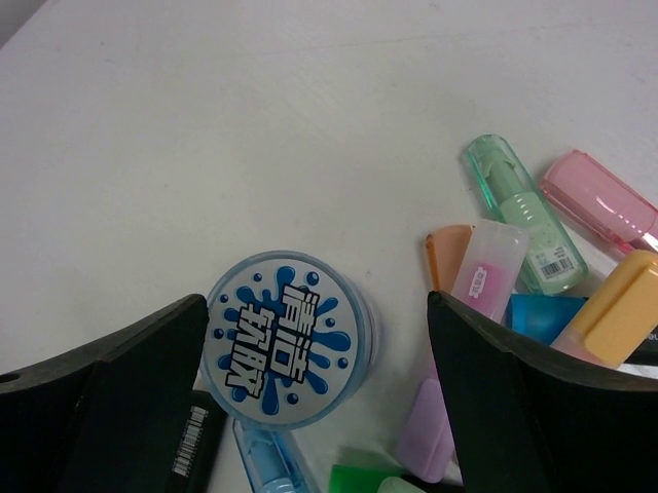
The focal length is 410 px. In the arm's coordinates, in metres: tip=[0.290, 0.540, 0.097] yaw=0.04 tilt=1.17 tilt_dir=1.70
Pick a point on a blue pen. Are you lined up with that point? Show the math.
Blue pen: pixel (269, 457)
Spot straight below the gripper: (316, 301)
Offset right in the picture ≈ -0.039 m
Offset up in the picture ≈ -0.066 m
Picture right, in the arm's axes = (cos(yaw), sin(yaw)) = (cos(0.04), sin(0.04)) = (0.999, 0.040)
Picture up, in the arm's axes = (-sin(yaw), cos(yaw)) = (-0.040, 0.999)
Move = offset right * picture right + offset up * picture up = -0.039 * (0.999, 0.040) + (-0.066) * (-0.040, 0.999) = (-0.036, -0.067) m
Goal = tip + move = (0.290, 0.540) + (-0.036, -0.067) = (0.254, 0.473) m
Length of the move = sqrt((-0.036)^2 + (-0.067)^2) = 0.076 m
Lined up (within 0.02 m)? 0.076 >= 0.02, so no
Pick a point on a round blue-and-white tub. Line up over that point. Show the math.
Round blue-and-white tub: pixel (288, 337)
Spot straight below the gripper: (316, 301)
Offset right in the picture ≈ -0.010 m
Offset up in the picture ≈ -0.013 m
Picture right, in the arm's axes = (cos(yaw), sin(yaw)) = (cos(0.04), sin(0.04)) = (0.999, 0.040)
Picture up, in the arm's axes = (-sin(yaw), cos(yaw)) = (-0.040, 0.999)
Move = offset right * picture right + offset up * picture up = -0.010 * (0.999, 0.040) + (-0.013) * (-0.040, 0.999) = (-0.009, -0.013) m
Goal = tip + move = (0.290, 0.540) + (-0.009, -0.013) = (0.281, 0.527) m
Length of the move = sqrt((-0.009)^2 + (-0.013)^2) = 0.016 m
Lined up to begin with (within 0.02 m)? 0.016 < 0.02, so yes
